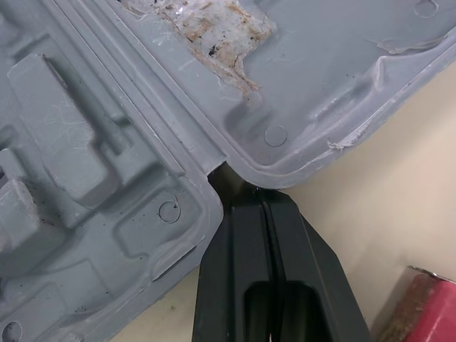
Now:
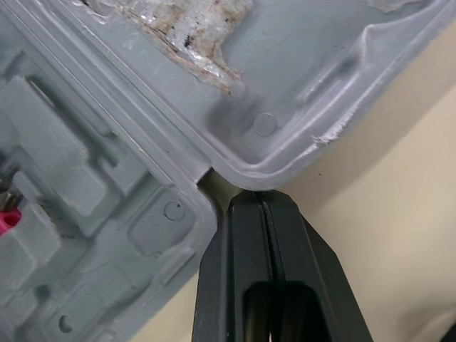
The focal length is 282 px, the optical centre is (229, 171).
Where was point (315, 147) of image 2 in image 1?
moved
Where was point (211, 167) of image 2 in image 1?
moved
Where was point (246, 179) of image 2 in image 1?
moved
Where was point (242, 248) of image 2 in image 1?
on the gripper
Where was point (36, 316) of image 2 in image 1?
out of view
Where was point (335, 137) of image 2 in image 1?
moved
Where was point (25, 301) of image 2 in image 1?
out of view
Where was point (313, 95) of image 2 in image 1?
moved
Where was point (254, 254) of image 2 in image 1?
on the gripper
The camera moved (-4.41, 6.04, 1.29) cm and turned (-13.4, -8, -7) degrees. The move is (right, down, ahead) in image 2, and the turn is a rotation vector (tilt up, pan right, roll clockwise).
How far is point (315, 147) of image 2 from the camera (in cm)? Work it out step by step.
Match in image 1: it moved, so can't triangulate
Estimated depth ≈ 7.9 cm
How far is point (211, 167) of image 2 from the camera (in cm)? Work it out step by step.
Match in image 1: it moved, so can't triangulate
Estimated depth ≈ 9.0 cm
